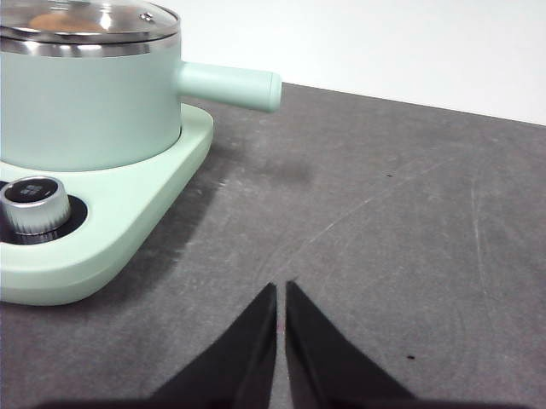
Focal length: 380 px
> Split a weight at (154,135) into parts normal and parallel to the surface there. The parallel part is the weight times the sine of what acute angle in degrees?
89 degrees.
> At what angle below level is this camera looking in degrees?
34 degrees.
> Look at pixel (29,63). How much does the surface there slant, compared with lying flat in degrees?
89 degrees.
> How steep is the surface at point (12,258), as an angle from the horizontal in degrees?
7 degrees.
